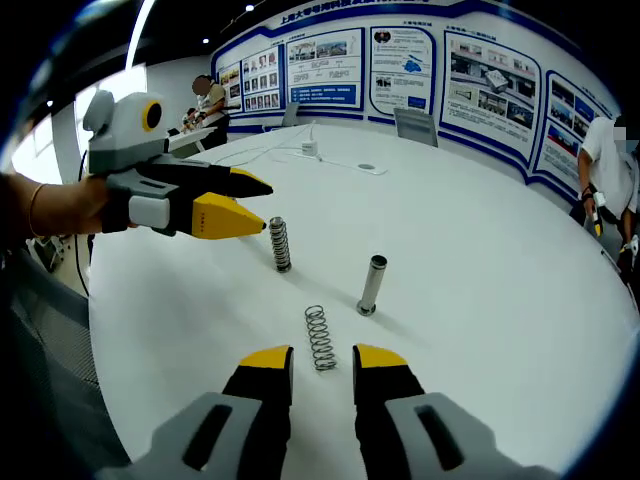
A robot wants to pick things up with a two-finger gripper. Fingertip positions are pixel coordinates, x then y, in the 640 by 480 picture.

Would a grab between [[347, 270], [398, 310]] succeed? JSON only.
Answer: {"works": true}

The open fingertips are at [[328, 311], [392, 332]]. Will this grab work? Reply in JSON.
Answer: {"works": false, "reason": "misses"}

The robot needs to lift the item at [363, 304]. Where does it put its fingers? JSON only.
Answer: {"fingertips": [[348, 288], [393, 290]]}

